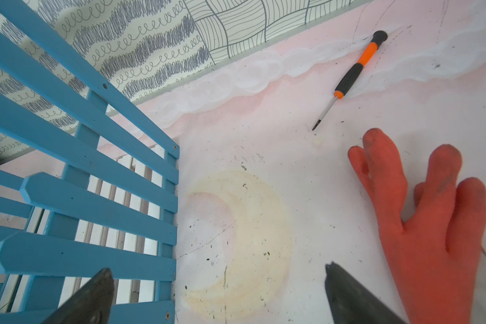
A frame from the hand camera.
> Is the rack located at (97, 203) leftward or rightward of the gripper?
left
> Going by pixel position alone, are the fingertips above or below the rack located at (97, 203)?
below
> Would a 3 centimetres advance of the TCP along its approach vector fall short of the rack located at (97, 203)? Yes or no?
yes
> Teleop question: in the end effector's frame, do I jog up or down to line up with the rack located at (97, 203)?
down
